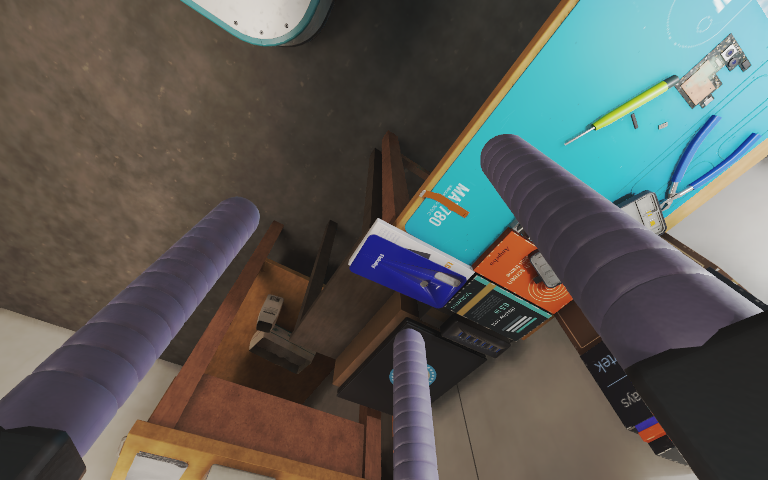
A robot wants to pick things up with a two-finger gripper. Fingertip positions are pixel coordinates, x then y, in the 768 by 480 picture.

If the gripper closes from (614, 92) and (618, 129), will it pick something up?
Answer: Yes

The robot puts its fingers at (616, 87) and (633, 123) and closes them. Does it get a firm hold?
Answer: Yes

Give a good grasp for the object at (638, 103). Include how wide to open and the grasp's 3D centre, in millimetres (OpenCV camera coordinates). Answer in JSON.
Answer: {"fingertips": [[611, 99], [619, 124]], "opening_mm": 32, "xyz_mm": [260, -144, 343]}

